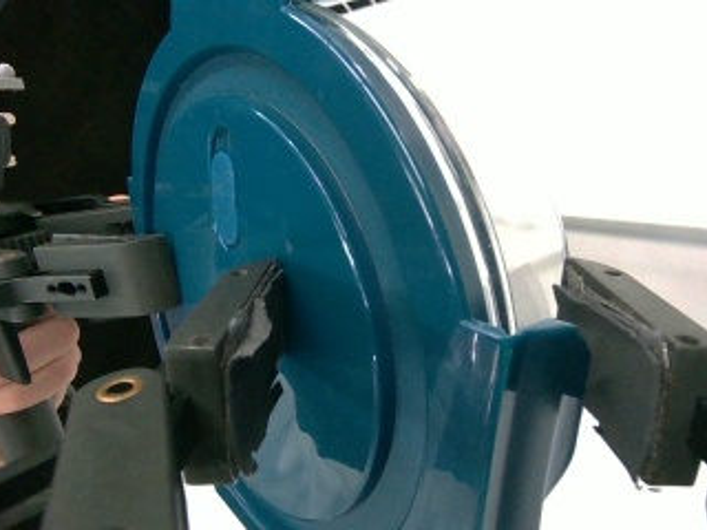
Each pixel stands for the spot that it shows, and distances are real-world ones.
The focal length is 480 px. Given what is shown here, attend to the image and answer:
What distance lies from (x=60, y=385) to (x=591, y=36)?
0.493m

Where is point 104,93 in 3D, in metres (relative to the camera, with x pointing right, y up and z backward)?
(-0.552, 0.382, -1.095)

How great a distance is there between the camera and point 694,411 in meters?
0.064

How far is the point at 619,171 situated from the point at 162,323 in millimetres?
347

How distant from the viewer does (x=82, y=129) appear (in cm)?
108.6

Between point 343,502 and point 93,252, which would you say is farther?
point 93,252

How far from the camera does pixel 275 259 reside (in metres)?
0.101

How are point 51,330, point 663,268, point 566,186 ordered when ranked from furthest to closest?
point 566,186 > point 663,268 > point 51,330

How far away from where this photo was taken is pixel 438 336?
0.243ft

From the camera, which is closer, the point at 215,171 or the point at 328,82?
the point at 328,82

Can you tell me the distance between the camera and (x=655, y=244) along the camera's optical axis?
0.327m

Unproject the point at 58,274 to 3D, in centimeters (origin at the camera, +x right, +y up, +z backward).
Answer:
(-9.8, -0.3, -16.5)

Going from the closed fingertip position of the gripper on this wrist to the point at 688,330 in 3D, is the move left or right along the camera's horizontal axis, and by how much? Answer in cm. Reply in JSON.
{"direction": "right", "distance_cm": 3.3}

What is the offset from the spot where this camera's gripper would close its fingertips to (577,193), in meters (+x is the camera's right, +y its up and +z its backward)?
(0.168, 0.065, -0.270)

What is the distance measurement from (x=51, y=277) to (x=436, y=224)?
0.478 feet

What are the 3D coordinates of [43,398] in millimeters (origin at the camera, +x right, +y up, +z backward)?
(-132, -57, -211)

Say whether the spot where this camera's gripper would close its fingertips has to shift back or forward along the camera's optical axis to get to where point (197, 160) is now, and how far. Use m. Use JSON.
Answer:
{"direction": "forward", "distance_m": 0.027}

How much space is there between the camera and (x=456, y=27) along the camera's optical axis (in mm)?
550

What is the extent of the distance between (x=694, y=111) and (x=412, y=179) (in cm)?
38.4

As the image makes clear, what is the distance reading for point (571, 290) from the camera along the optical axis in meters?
0.088

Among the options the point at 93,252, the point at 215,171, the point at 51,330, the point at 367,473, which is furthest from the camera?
the point at 51,330

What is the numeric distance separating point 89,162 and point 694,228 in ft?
3.816

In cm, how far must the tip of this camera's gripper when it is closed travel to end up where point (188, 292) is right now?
9.7

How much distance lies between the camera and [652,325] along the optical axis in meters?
0.068

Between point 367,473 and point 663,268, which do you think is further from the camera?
point 663,268

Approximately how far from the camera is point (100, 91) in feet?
3.578

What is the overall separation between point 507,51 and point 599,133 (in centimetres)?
16.1
